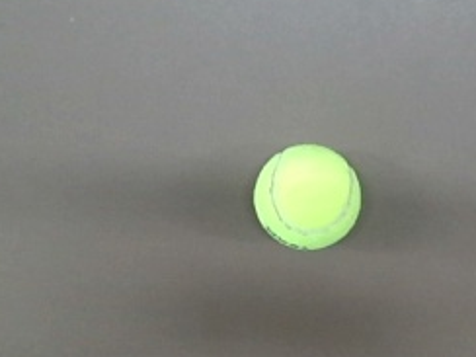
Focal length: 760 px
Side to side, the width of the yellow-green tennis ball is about seven centimetres.
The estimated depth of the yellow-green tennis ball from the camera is forty-six centimetres.
